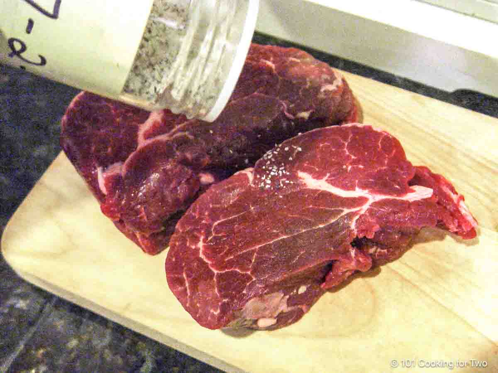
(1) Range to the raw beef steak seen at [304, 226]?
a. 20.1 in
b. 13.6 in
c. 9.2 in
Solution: b
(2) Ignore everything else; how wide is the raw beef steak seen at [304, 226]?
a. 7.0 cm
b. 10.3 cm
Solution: a
